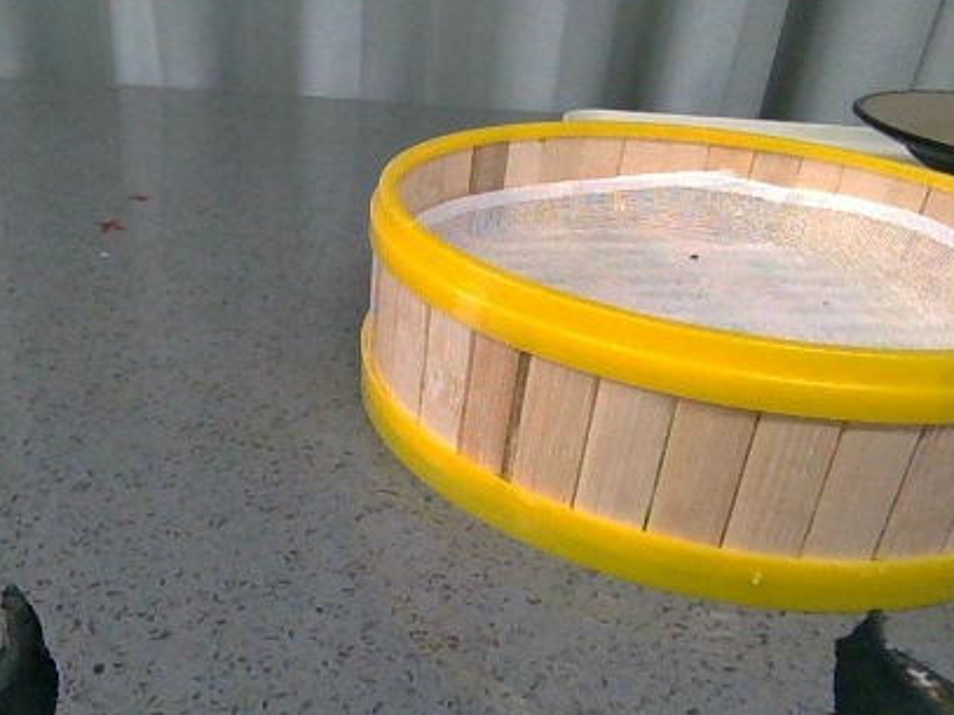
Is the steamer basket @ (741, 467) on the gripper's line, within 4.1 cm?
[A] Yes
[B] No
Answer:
B
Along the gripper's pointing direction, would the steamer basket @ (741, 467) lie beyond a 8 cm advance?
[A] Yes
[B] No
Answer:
A
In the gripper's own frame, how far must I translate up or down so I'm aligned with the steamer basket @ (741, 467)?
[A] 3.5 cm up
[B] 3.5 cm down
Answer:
B
